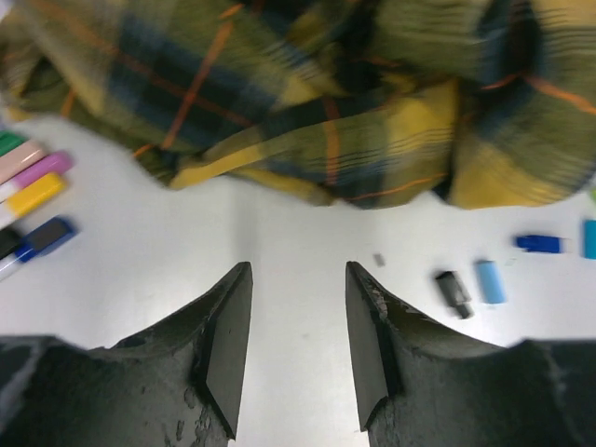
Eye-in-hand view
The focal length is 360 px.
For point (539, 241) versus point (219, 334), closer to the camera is point (219, 334).
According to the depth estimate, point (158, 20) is 152 millimetres from the camera.
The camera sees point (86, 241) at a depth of 221 millimetres.
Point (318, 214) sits 251 millimetres from the camera.
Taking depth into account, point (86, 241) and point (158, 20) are 140 millimetres apart.
